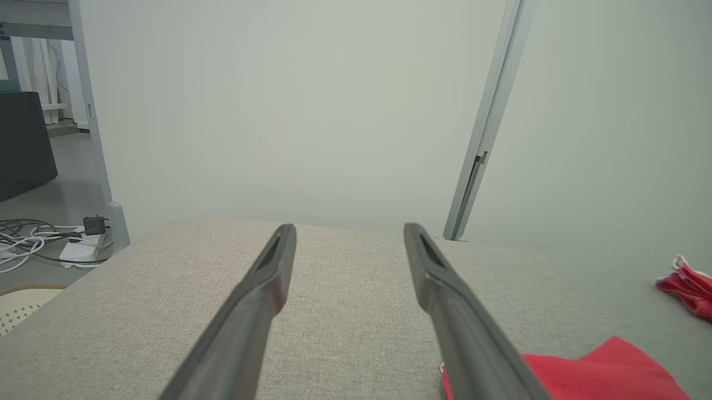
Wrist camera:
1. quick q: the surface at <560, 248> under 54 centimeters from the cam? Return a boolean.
False
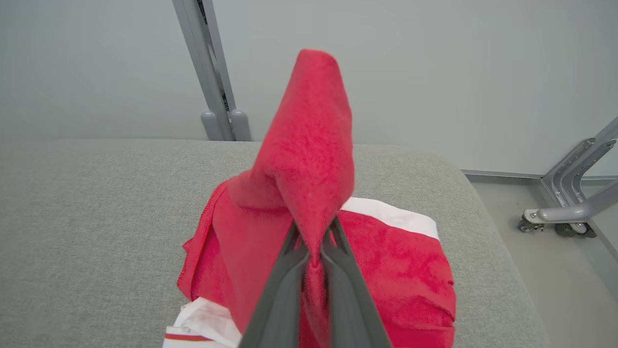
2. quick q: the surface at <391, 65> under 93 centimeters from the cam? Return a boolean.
True
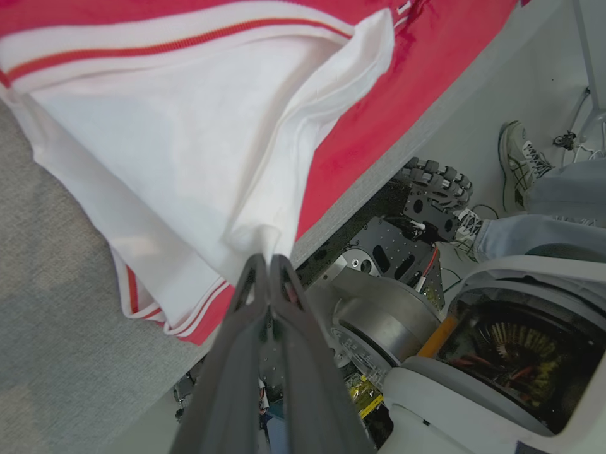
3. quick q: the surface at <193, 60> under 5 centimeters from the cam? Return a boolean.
False
